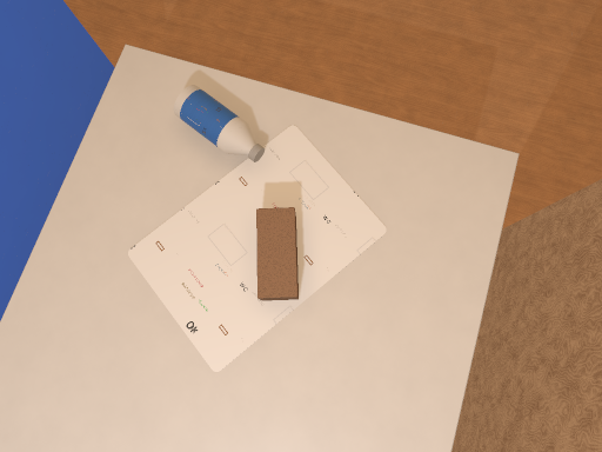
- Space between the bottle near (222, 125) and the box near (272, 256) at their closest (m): 0.094 m
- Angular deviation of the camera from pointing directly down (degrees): 13°
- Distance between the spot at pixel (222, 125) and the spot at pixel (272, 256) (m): 0.239 m
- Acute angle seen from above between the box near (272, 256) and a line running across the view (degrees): 88°
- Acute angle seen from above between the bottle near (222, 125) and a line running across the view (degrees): 38°
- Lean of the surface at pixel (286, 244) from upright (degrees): 90°
